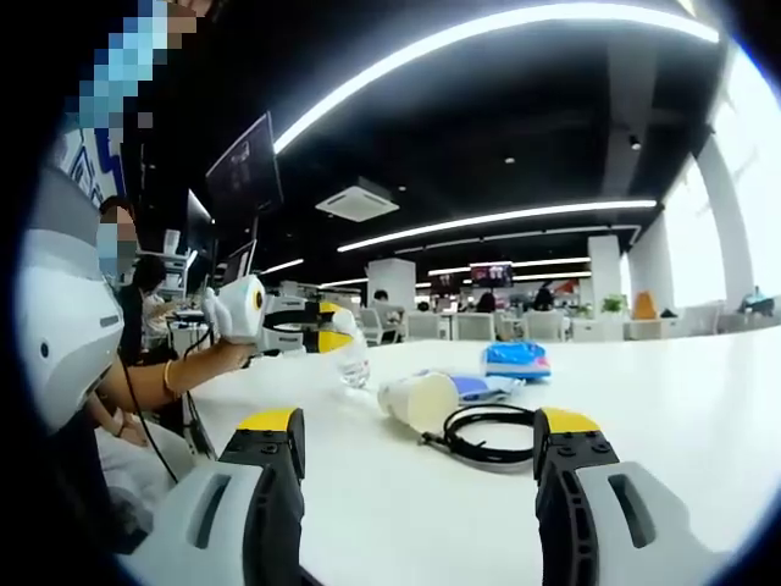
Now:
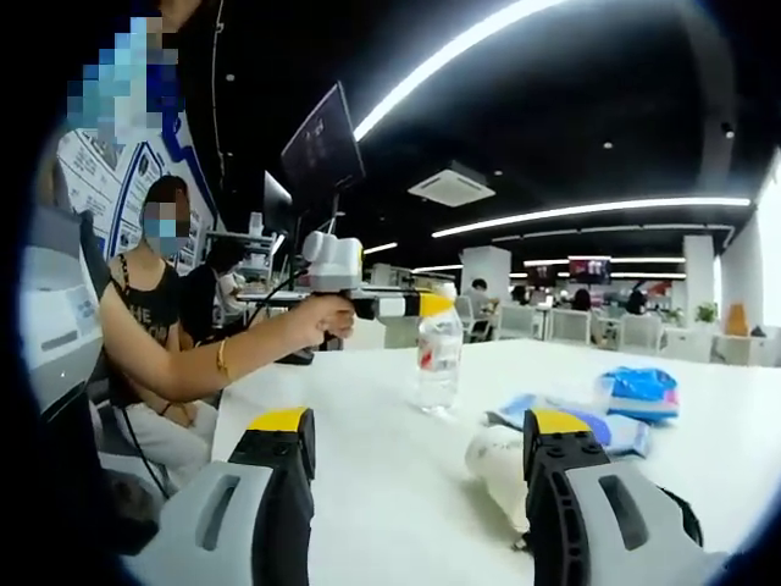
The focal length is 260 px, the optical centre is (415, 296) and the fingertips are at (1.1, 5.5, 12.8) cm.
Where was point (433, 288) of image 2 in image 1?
[341, 303]
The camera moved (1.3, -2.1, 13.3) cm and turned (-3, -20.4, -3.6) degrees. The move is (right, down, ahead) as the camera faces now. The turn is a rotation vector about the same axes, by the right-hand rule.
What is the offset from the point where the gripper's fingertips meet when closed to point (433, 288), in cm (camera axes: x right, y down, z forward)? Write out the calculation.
In image 1: (341, 303)
Lens distortion: small
With the camera's turn undone = (341, 303) rotated by (3, 20.4, 3.6) degrees = (436, 288)
Disparity in x = 436 − 433 = 3 px, too small to triangulate
Depth by eye ≈ 35.5 cm
Right of the camera = (x − centre x) × depth / focal length = (433 − 415) × 35.5 / 260 = 2.5 cm
Down from the camera = (y − centre y) × depth / focal length = (288 − 296) × 35.5 / 260 = -1.1 cm
From the fingertips = (right, down, depth) − fingertips = (2.5, -1.1, 35.5) − (1.1, 5.5, 12.8) = (1.4, -6.6, 22.7) cm
Between the fingers? no
